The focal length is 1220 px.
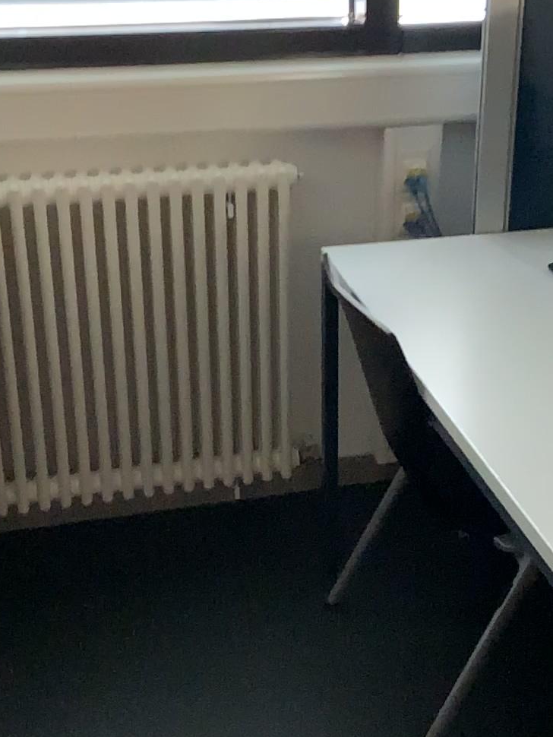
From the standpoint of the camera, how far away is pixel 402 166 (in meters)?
2.63

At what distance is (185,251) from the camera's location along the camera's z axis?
260 centimetres

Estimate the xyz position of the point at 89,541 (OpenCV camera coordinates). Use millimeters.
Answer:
(-422, 389, 2775)

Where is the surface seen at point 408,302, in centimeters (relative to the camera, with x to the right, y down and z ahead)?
(23, -12, 216)

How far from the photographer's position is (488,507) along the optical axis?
1.64 meters

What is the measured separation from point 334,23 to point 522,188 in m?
0.63

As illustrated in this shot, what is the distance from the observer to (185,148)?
2.58 m

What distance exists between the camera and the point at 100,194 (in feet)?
8.14

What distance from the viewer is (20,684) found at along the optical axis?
2.35 metres

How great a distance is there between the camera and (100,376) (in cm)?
267

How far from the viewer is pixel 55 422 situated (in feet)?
8.82

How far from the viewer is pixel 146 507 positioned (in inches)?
112

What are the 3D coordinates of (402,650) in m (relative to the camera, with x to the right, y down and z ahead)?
(0.25, 0.56, 2.44)

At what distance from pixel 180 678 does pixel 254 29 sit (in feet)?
4.54
